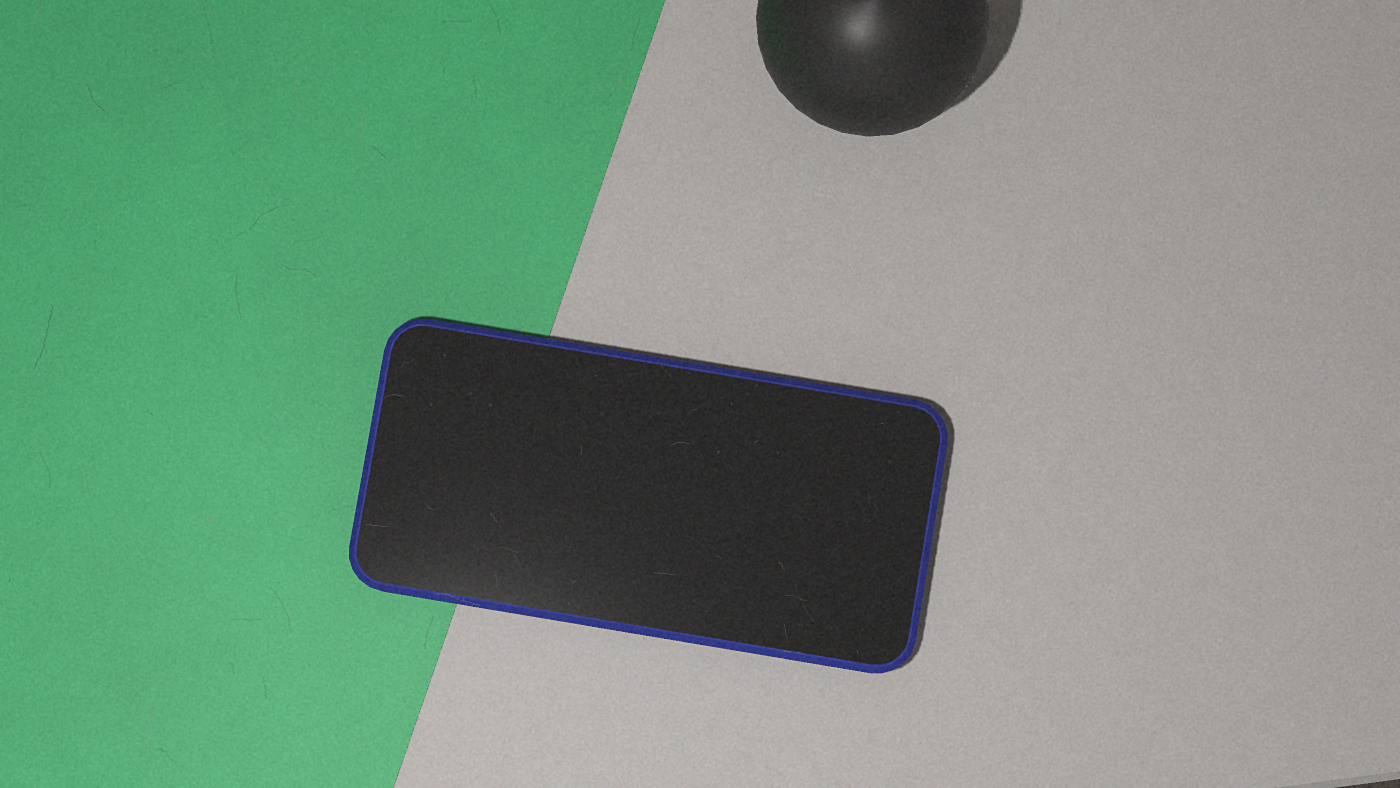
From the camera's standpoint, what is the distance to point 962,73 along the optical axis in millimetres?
798

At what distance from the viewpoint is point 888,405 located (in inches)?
32.28

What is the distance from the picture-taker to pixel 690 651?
2.701 ft

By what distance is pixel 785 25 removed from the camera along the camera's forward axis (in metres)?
0.79

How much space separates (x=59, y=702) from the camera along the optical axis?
2.696 feet

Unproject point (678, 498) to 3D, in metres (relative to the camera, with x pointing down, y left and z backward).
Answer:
(0.026, 0.005, -0.818)

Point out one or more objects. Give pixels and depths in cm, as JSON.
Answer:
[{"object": "phone", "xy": [649, 496], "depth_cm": 81.8}]

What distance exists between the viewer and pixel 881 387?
830 mm

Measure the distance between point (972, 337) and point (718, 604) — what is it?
0.304 ft

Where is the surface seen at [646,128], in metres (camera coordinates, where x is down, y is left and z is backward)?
(-0.067, 0.013, -0.836)

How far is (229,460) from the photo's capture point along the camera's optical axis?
2.715ft

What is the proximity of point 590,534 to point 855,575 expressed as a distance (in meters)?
0.07

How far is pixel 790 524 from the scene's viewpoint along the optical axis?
2.681 ft

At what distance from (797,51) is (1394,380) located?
17.3 centimetres

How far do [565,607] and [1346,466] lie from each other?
0.647ft
